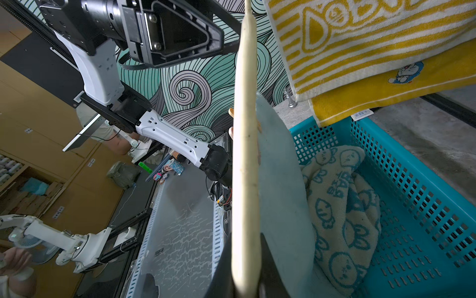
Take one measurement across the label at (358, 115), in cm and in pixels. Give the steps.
Actual size ≈ 4.1 cm
Edge pixels: (352, 118), (371, 111)
Size in the image = √((371 − 352)² + (118 − 111)²) = 20 px
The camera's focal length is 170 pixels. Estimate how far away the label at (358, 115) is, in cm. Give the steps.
Depth = focal length × actual size / size in the image = 170 × 4.1 / 20 = 34.8 cm
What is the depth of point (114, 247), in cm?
74.7
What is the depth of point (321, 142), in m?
0.44
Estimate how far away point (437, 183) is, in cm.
21.8
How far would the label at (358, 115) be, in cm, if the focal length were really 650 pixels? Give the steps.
Depth = focal length × actual size / size in the image = 650 × 4.1 / 20 = 133.2 cm
